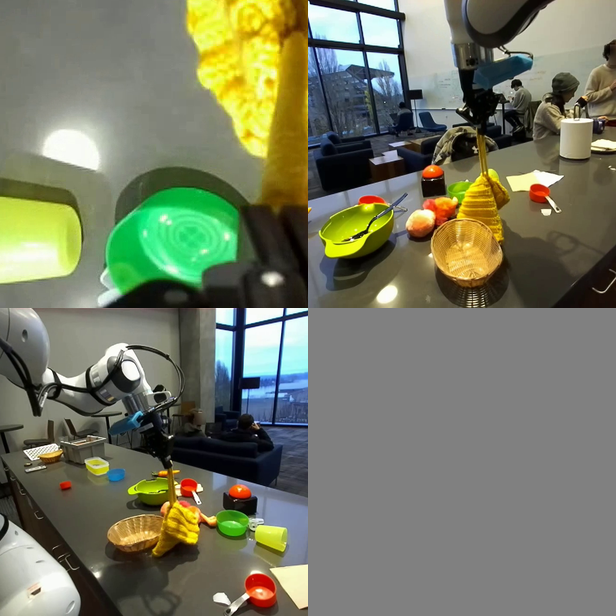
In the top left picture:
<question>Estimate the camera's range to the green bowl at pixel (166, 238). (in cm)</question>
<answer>57 centimeters.</answer>
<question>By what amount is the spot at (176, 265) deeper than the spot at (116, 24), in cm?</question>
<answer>9 centimeters.</answer>
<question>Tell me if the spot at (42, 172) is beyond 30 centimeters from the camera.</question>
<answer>Yes.</answer>
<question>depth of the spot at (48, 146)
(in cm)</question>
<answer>56 centimeters.</answer>
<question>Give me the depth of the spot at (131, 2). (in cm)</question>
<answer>48 centimeters.</answer>
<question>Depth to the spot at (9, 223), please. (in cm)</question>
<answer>55 centimeters.</answer>
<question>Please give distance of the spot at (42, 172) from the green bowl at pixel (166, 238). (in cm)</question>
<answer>12 centimeters.</answer>
